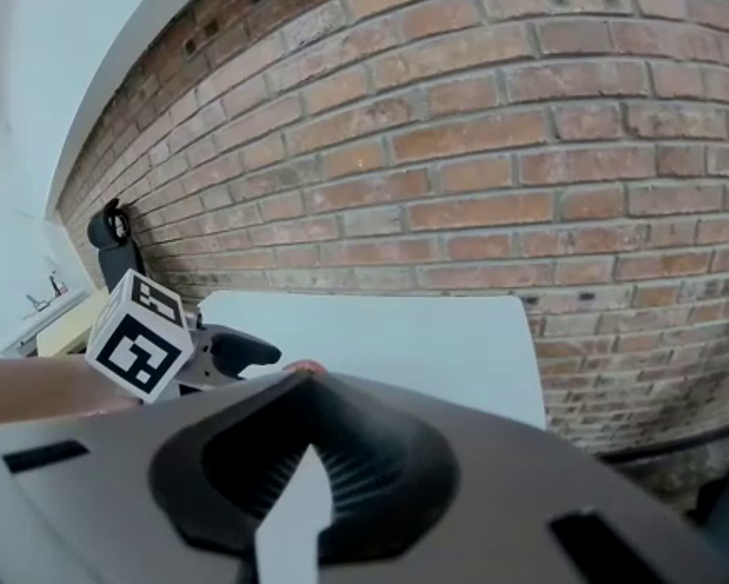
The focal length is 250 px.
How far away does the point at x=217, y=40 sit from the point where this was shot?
11.2 inches

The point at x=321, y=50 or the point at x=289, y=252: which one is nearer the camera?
The point at x=321, y=50

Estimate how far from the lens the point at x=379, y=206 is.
16.4 inches

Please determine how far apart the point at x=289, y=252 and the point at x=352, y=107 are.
12.9 inches

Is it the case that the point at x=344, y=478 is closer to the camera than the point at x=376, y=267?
Yep

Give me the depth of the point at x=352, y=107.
12.9 inches

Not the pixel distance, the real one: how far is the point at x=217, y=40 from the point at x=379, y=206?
18.0 inches

